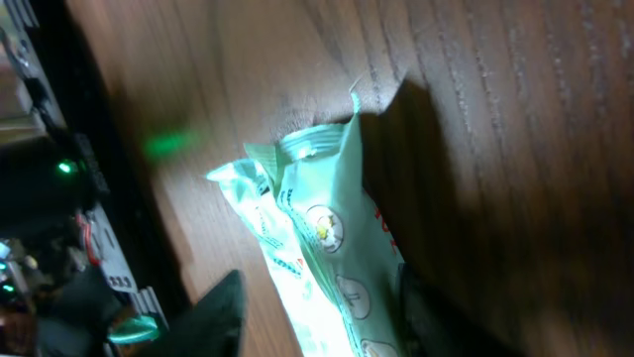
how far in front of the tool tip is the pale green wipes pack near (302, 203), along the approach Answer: Close to 1.0 cm.
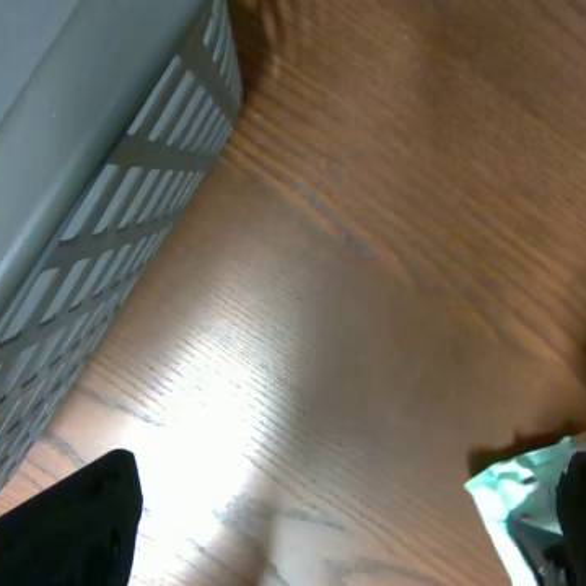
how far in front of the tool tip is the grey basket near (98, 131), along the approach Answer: Close to 4.7 cm.
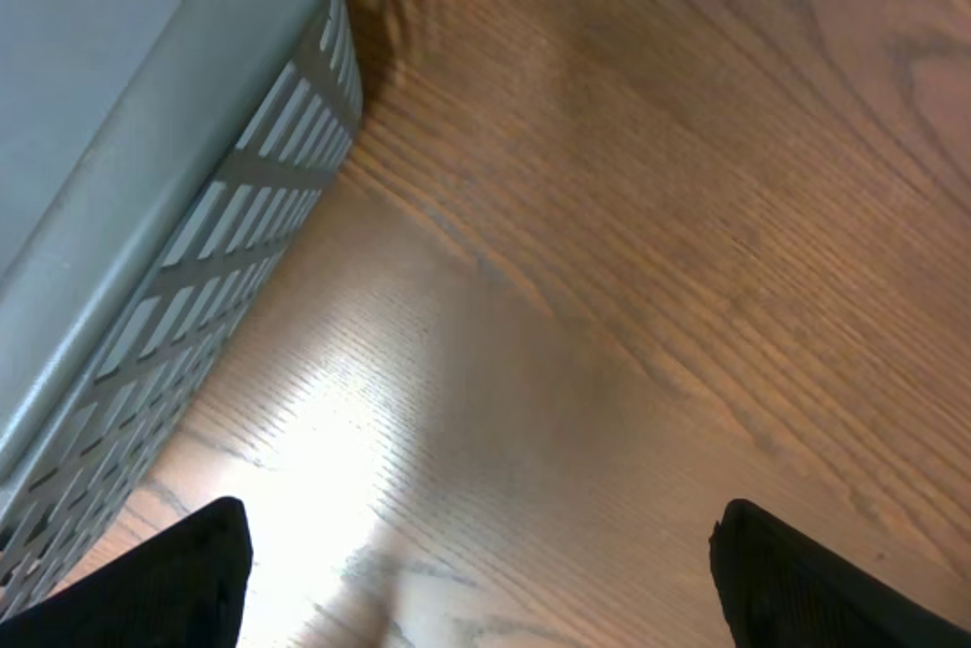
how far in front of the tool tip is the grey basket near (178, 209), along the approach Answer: Close to 4.2 cm.
